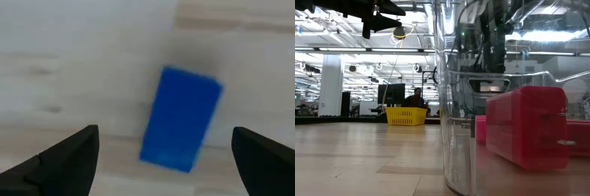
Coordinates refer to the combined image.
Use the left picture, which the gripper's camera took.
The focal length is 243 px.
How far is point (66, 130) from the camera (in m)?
0.179
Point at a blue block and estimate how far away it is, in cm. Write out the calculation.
Pixel: (180, 117)
Edge pixels: (151, 112), (207, 127)
Apparent size = √((207 − 151)² + (127 − 112)²) = 58 px
Actual size ≈ 3.6 cm
Depth = focal length × actual size ÷ apparent size = 243 × 3.6 ÷ 58 = 15.1 cm
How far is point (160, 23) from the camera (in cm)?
14.6
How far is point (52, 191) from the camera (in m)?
0.064
